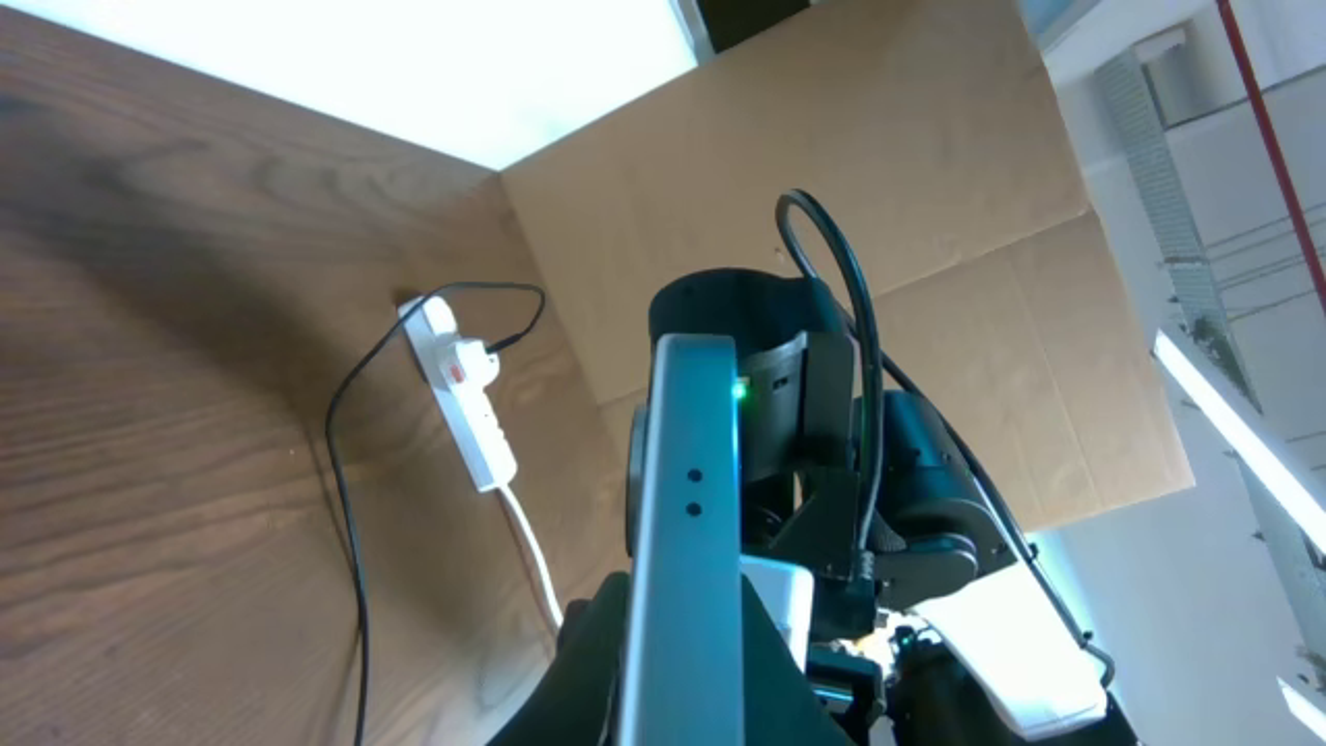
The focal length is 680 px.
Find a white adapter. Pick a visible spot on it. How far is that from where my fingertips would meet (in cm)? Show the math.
Where the fingertips would meet: at (661, 612), depth: about 9.5 cm
White adapter: at (458, 363), depth: about 65.8 cm
Ahead = object depth - fingertip depth = 65.8 - 9.5 = 56.3 cm
Right of the fingertips: about -20.4 cm
Down from the fingertips: about -4.4 cm
Total distance = sqrt(ahead^2 + right^2 + down^2) = sqrt(56.3^2 + (-20.4)^2 + (-4.4)^2) = 60.0 cm
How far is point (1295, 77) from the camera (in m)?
2.88
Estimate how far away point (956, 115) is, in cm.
91.4
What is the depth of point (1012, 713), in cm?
36.0
